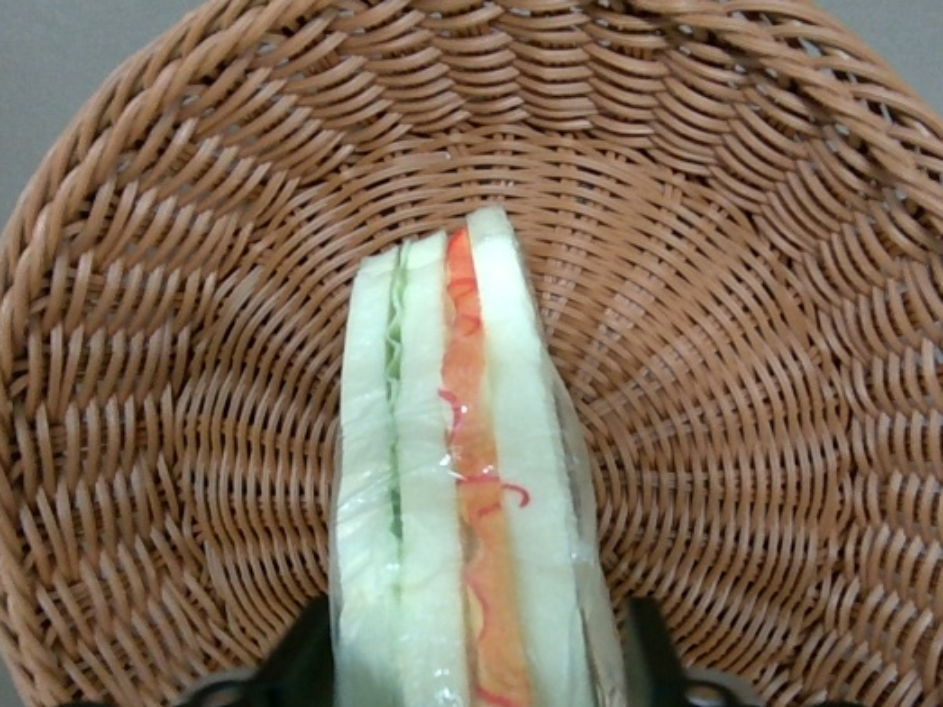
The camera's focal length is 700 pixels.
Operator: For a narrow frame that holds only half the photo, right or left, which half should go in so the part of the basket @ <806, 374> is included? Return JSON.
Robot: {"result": "right"}
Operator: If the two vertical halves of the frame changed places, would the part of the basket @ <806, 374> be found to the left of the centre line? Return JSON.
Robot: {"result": "yes"}
